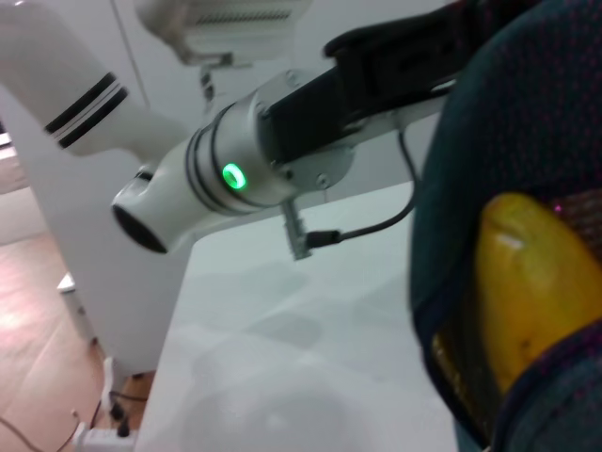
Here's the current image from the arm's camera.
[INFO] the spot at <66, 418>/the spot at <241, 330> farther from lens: the spot at <66, 418>
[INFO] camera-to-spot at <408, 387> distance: 34.6 cm
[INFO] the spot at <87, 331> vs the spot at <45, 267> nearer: the spot at <87, 331>
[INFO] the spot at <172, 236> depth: 36.8 cm
